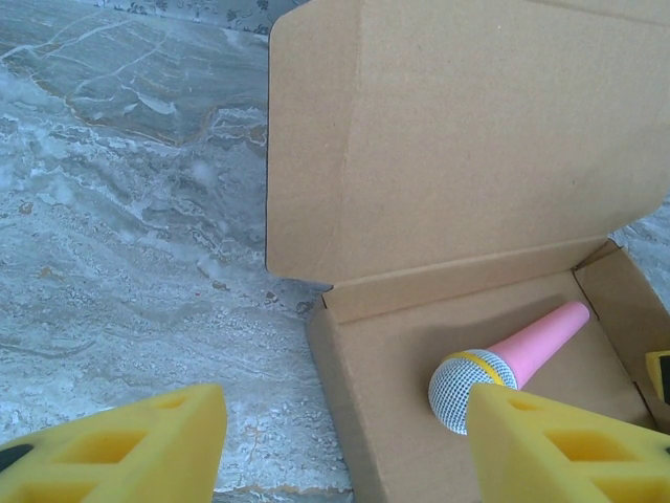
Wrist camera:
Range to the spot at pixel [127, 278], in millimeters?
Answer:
about 254 millimeters
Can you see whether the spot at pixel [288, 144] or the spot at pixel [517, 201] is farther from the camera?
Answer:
the spot at pixel [517, 201]
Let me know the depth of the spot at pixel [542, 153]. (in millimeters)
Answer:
about 252 millimeters
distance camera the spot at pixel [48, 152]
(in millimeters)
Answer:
about 272 millimeters
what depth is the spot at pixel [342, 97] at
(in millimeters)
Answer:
about 174 millimeters
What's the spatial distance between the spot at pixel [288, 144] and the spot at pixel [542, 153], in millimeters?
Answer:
about 166 millimeters
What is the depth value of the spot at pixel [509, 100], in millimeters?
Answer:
about 214 millimeters
